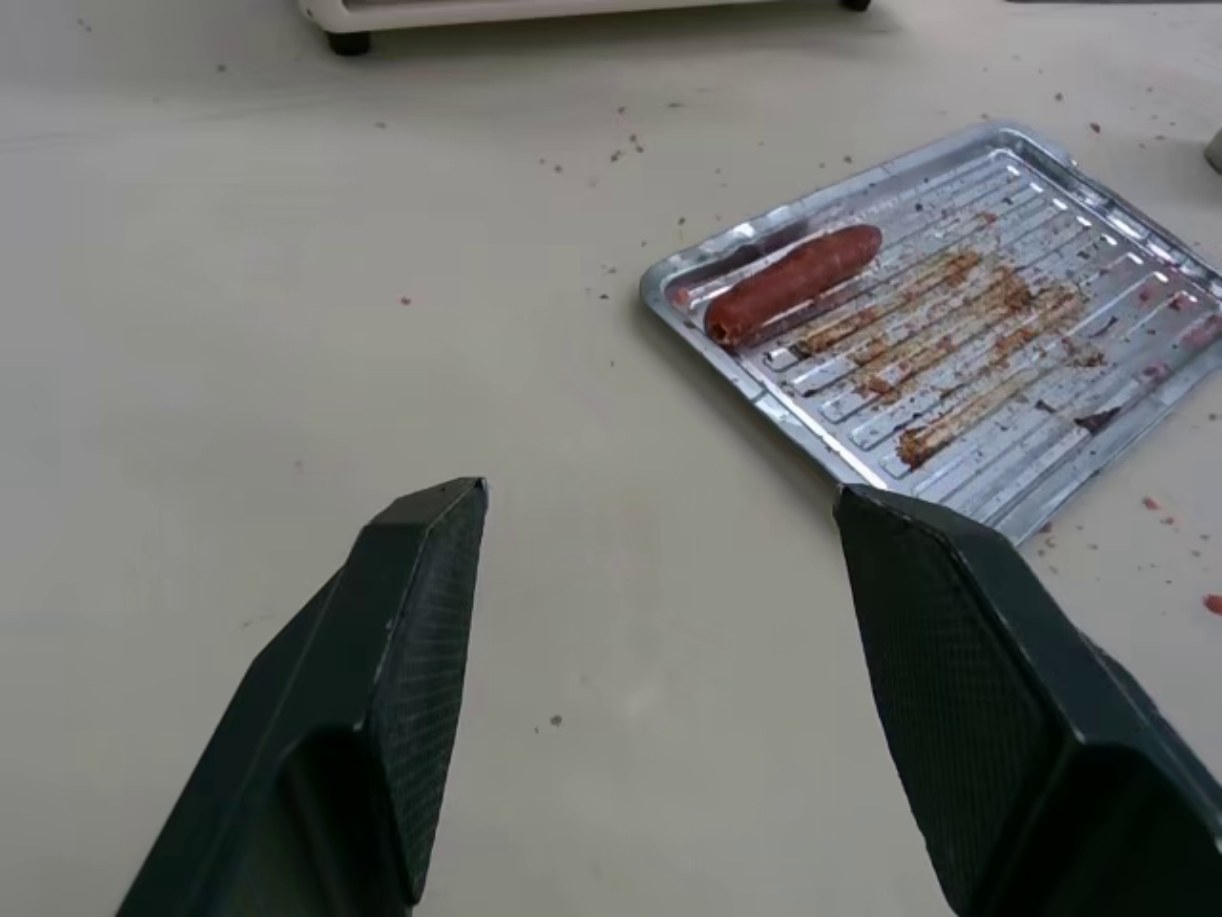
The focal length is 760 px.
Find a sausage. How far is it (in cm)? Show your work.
Position in the image: (829, 258)
Edge pixels: (781, 260), (805, 301)
Apparent size = sqrt((805 - 781)^2 + (301 - 260)^2) = 48 px
Actual size ≈ 1.7 cm
Distance from the camera = focal length * actual size / apparent size = 760 * 1.7 / 48 = 26.9 cm
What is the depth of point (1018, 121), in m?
0.367
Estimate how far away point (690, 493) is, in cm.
21.7
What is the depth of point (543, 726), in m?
0.172
